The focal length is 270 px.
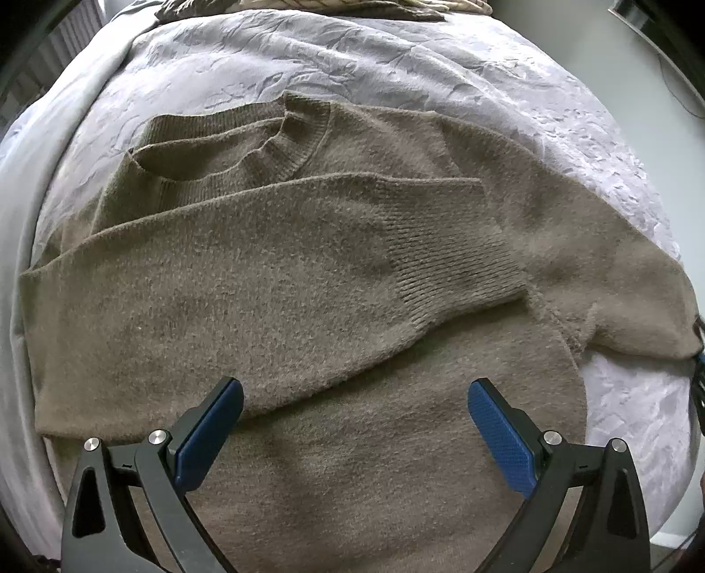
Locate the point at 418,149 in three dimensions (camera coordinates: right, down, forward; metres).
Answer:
(0.042, -0.097, 0.153)

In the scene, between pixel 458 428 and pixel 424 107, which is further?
pixel 424 107

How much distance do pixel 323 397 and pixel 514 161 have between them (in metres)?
0.20

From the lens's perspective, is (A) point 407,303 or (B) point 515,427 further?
(A) point 407,303

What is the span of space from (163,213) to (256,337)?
3.90 inches

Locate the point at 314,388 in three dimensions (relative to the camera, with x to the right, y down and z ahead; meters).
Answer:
(-0.018, 0.040, 0.119)

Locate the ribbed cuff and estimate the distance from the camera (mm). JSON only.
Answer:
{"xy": [454, 246], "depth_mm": 140}

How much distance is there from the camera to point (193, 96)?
15.8cm

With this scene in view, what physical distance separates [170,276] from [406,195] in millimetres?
140

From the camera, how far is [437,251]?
13.8 cm

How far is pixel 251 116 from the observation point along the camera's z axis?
0.494ft

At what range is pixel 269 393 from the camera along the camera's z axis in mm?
116

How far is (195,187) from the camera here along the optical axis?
142mm

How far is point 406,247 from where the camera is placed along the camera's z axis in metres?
0.14

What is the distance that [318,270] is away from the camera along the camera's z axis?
135 mm

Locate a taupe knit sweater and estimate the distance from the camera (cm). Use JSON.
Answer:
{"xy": [308, 282], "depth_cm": 13.3}

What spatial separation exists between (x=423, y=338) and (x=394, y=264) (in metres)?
0.04

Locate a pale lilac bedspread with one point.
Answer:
(396, 61)

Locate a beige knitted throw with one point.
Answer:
(352,4)

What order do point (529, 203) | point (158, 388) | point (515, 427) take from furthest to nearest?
point (529, 203) > point (158, 388) > point (515, 427)

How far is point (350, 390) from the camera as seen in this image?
121 millimetres
